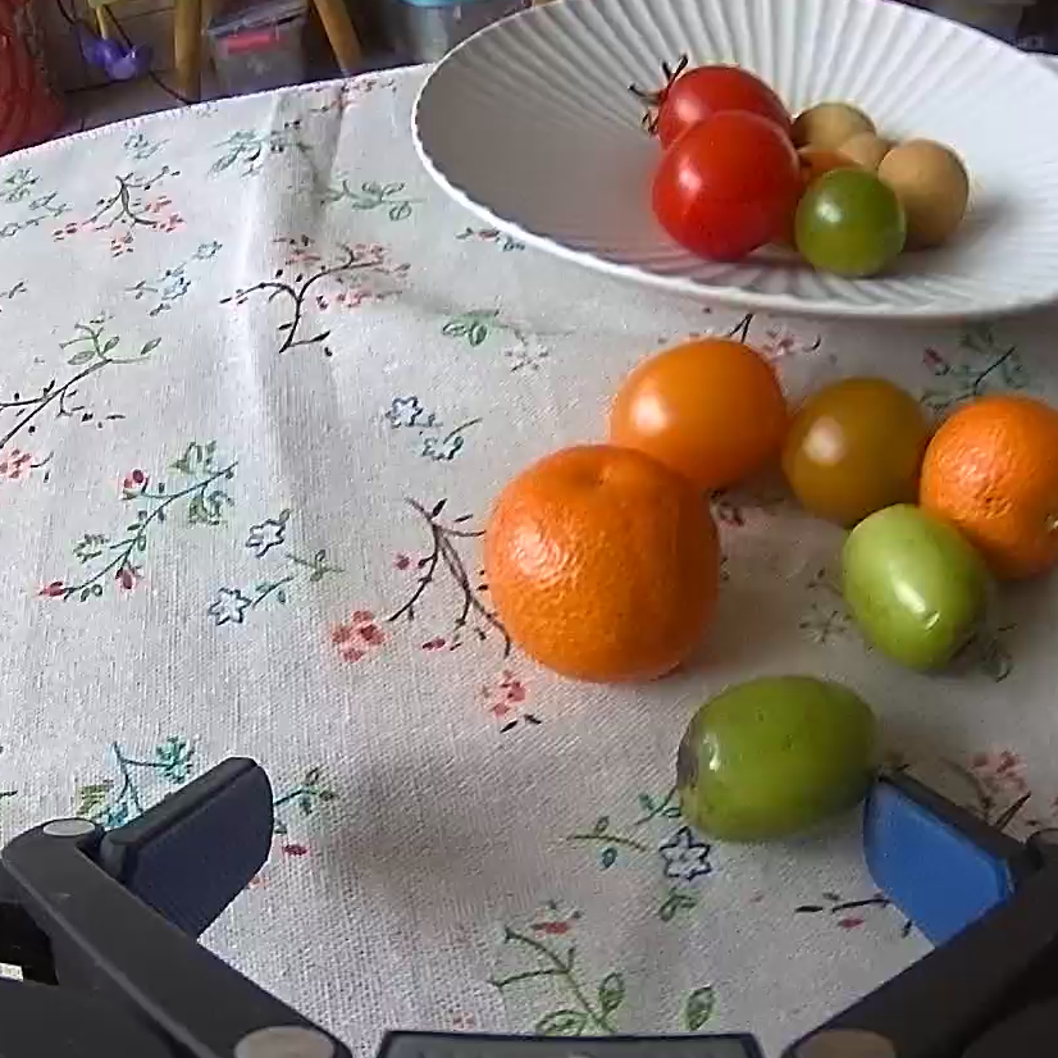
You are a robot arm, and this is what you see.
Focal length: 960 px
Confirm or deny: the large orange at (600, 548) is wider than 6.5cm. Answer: No.
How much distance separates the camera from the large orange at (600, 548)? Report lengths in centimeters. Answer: 15.4cm.
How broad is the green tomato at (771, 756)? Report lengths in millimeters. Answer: 32mm.
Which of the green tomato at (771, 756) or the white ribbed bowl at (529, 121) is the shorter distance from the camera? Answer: The green tomato.
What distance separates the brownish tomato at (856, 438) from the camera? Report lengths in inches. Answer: 7.4in.
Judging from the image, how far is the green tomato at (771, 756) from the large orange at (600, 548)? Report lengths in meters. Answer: 0.043m.
